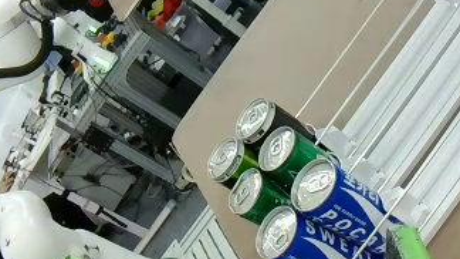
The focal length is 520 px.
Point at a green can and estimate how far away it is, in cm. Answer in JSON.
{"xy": [257, 197], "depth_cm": 50.6}
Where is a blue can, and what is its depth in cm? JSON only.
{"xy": [293, 241], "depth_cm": 43.6}
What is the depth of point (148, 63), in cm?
300.1
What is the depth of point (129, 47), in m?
2.419
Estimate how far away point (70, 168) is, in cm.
330.0
